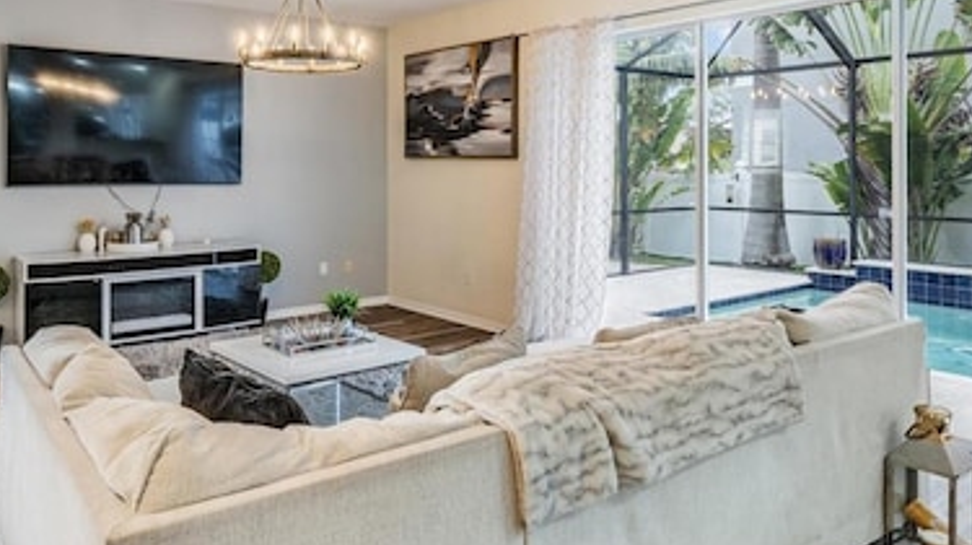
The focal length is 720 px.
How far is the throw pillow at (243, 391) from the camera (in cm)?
196.9
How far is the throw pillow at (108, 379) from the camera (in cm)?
184.8
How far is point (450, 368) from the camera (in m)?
2.078
